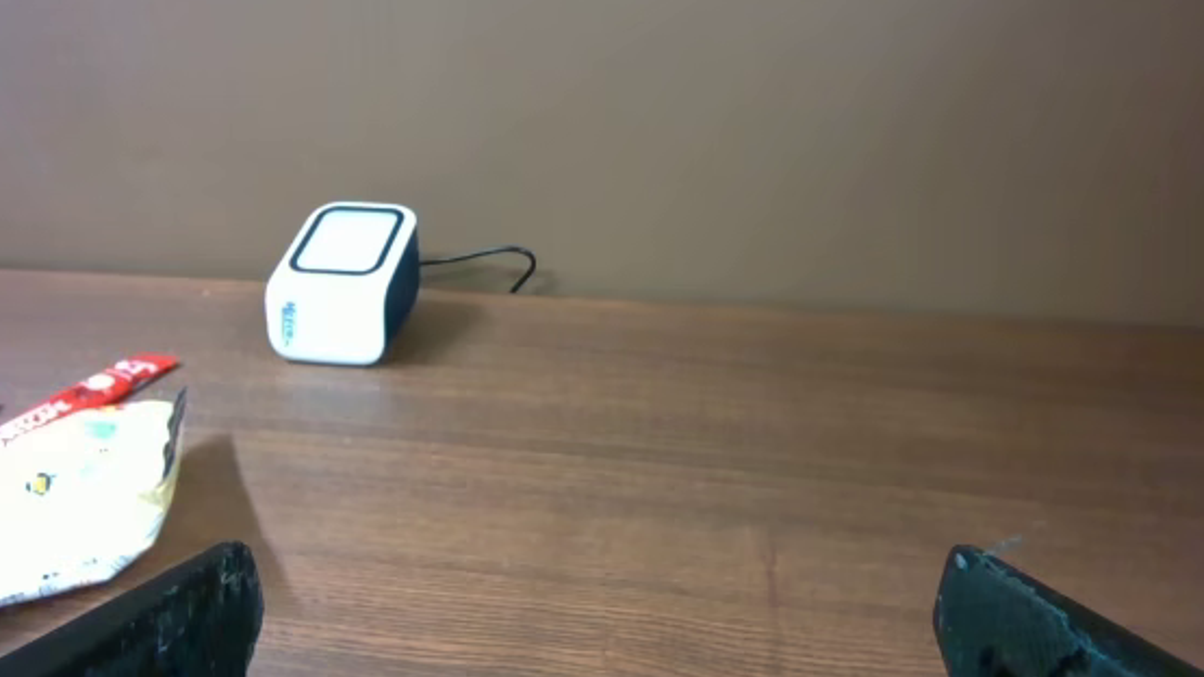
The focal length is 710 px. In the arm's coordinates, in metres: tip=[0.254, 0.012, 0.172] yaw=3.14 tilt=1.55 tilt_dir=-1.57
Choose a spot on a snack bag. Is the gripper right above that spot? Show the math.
Snack bag: pixel (33, 528)
Spot straight below the gripper: below the image
Gap right in the image ≈ -0.247 m
Gap up in the image ≈ 0.167 m
Image right, in the arm's axes = (cos(yaw), sin(yaw)) = (cos(3.14), sin(3.14)) = (-1.000, 0.002)
Image up, in the arm's axes = (-sin(yaw), cos(yaw)) = (-0.002, -1.000)
Move = gap right * image right + gap up * image up = -0.247 * (-1.000, 0.002) + 0.167 * (-0.002, -1.000) = (0.247, -0.167) m
Target = tip + move = (0.254, 0.012) + (0.247, -0.167) = (0.501, -0.155) m
Distance to move = sqrt(0.247^2 + (-0.167)^2) = 0.298 m
Lined up (within 0.02 m)? 0.298 >= 0.02, so no
